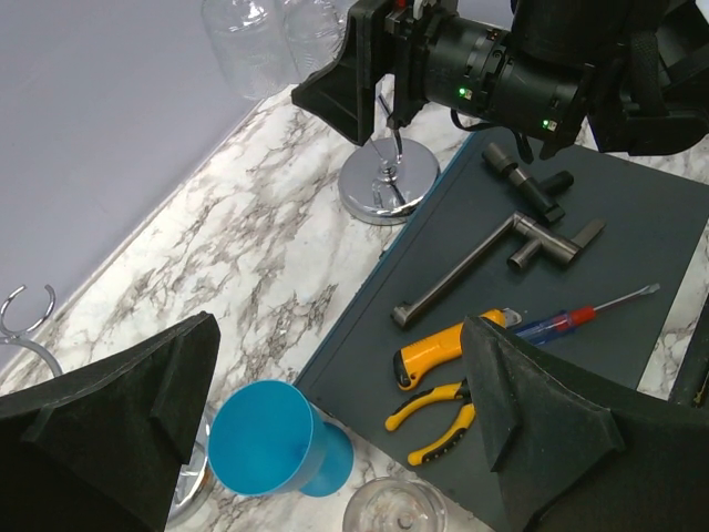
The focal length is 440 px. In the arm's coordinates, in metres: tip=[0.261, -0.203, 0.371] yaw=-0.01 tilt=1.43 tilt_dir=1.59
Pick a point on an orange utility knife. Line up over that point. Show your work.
Orange utility knife: at (419, 357)
Where the gripper would land: (409, 457)
Offset right in the image: about 0.015 m
Offset up in the image: about 0.092 m
Image right, in the arm's axes = (cos(yaw), sin(yaw)) = (cos(-0.01), sin(-0.01)) = (1.000, -0.010)
Image up, in the arm's axes = (-sin(yaw), cos(yaw)) = (0.010, 1.000)
Move = offset right * image right + offset up * image up = 0.015 * (1.000, -0.010) + 0.092 * (0.010, 1.000) = (0.016, 0.092) m
New position = tip + move = (0.261, -0.203) + (0.016, 0.092) = (0.277, -0.111) m
Length of the move = sqrt(0.016^2 + 0.092^2) = 0.093 m
Lined up before the move (within 0.02 m)? 0.093 >= 0.02, so no
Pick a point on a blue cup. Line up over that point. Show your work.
Blue cup: at (271, 446)
Where the gripper would land: (409, 457)
Offset right in the image: about -0.123 m
Offset up in the image: about 0.009 m
Image right, in the arm's axes = (cos(yaw), sin(yaw)) = (cos(-0.01), sin(-0.01)) = (1.000, -0.010)
Image up, in the arm's axes = (-sin(yaw), cos(yaw)) = (0.010, 1.000)
Move = offset right * image right + offset up * image up = -0.123 * (1.000, -0.010) + 0.009 * (0.010, 1.000) = (-0.123, 0.010) m
New position = tip + move = (0.261, -0.203) + (-0.123, 0.010) = (0.138, -0.193) m
Length of the move = sqrt((-0.123)^2 + 0.010^2) = 0.123 m
Lined up before the move (within 0.02 m)? 0.123 >= 0.02, so no
